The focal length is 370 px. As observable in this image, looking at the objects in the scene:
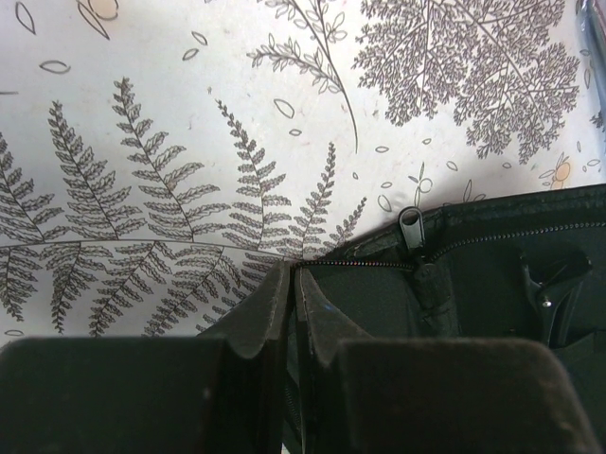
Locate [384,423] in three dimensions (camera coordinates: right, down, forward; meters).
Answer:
(0.007, 0.015, 0.029)

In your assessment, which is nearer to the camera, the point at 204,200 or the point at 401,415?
the point at 401,415

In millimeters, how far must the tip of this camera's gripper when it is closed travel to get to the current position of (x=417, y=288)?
59

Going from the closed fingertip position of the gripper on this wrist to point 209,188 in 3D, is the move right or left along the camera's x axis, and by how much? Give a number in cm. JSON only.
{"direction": "left", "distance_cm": 2.8}

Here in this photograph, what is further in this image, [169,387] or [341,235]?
[341,235]

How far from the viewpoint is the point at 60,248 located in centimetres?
11.9

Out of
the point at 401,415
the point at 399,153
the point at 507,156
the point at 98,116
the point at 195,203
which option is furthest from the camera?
the point at 507,156

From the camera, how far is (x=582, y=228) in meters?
0.148

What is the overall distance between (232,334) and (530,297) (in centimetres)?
15.3

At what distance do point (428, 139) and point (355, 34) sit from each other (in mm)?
52

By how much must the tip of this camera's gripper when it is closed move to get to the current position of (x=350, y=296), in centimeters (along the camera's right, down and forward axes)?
(2.5, 1.1, 1.1)

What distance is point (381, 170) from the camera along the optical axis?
0.150 meters

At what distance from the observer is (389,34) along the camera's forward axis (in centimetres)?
12.9

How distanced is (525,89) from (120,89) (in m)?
0.160

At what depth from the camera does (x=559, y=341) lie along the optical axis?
7.31 inches

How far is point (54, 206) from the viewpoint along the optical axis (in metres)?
0.113

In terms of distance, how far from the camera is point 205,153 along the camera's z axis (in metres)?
0.123

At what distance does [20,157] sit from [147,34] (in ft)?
0.166

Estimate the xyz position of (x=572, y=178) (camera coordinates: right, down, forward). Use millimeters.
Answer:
(145, -27, 192)

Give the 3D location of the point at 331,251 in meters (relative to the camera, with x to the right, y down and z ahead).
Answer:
(0.015, 0.009, 0.157)

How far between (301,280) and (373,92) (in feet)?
0.240

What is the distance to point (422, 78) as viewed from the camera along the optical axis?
0.140 m

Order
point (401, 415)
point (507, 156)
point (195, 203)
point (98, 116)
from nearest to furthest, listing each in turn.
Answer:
point (401, 415) → point (98, 116) → point (195, 203) → point (507, 156)

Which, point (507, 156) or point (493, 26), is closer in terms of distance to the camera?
point (493, 26)

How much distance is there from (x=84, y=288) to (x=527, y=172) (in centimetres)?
19.9

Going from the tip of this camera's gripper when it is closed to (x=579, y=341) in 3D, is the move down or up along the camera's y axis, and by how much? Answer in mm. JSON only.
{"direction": "down", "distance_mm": 39}

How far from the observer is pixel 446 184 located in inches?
6.48
